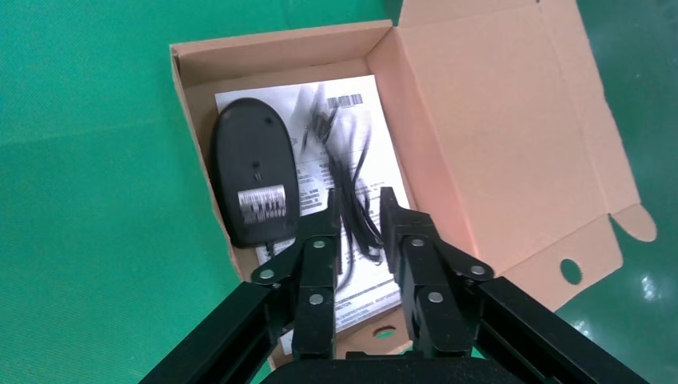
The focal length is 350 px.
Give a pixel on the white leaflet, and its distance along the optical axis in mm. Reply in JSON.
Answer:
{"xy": [352, 96], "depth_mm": 313}

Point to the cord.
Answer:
(355, 204)

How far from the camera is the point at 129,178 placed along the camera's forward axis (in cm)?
24.3

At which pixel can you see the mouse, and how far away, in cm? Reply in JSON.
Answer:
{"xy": [255, 173], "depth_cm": 25.0}

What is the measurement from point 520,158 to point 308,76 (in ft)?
0.645

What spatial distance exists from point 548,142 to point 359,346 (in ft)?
0.808

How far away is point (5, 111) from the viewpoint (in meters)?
0.219

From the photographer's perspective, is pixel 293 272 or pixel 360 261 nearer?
pixel 293 272

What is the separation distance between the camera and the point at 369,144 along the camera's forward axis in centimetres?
32.0

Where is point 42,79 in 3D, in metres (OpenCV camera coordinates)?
(-0.199, -0.077, 0.230)

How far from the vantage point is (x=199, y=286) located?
252 millimetres

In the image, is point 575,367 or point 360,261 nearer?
point 575,367

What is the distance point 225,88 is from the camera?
0.270 metres

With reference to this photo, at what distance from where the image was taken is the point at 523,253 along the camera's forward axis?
294 mm

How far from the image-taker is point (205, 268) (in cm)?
25.5

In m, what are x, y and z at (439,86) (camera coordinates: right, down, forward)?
(0.078, -0.088, 0.277)

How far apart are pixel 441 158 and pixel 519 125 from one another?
8.7 cm

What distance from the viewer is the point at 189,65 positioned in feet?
0.755

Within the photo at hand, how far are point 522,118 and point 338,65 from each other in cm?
16.9

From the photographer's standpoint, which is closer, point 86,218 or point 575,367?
point 575,367
